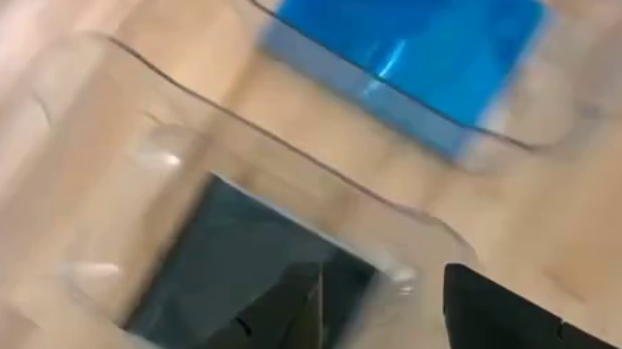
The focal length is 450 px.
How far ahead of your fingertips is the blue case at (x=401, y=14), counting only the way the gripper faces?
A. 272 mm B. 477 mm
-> A
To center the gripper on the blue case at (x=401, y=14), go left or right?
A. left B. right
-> B
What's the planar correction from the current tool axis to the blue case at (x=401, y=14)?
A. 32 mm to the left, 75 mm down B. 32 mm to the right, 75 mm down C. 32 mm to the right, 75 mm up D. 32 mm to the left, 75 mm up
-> C
